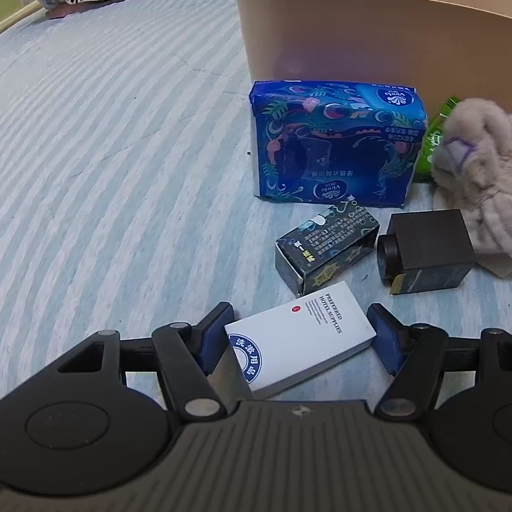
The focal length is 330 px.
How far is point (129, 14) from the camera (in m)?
0.48
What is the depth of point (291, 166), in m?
0.17
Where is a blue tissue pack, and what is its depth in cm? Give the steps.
Pixel: (326, 142)
Opposite edges: (251, 138), (420, 147)
Size in the image = √((420 - 251)² + (147 - 138)²) = 169 px
Real size ≈ 8.8 cm
Distance from the camera = focal length · real size / size in the image = 330 · 8.8 / 169 = 17.2 cm
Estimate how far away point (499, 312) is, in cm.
15.5
